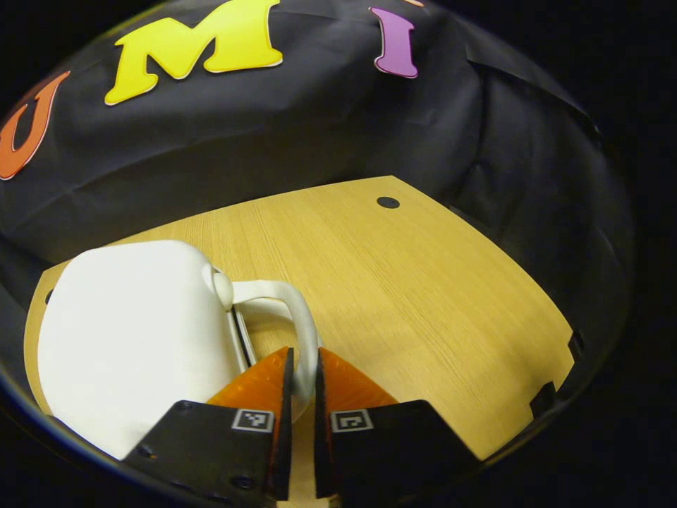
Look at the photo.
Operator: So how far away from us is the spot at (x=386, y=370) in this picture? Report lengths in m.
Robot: Roughly 0.241 metres from the viewpoint.
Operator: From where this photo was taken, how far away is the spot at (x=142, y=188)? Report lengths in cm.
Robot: Estimated at 30.0 centimetres.
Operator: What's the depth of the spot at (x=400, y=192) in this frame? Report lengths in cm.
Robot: Roughly 56.0 centimetres.
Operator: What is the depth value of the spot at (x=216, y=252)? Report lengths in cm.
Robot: Approximately 35.7 centimetres.
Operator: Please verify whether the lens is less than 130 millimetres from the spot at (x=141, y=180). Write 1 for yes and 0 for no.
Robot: 0
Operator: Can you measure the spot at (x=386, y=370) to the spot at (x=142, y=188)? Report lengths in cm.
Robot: Roughly 55.2 centimetres in a straight line.
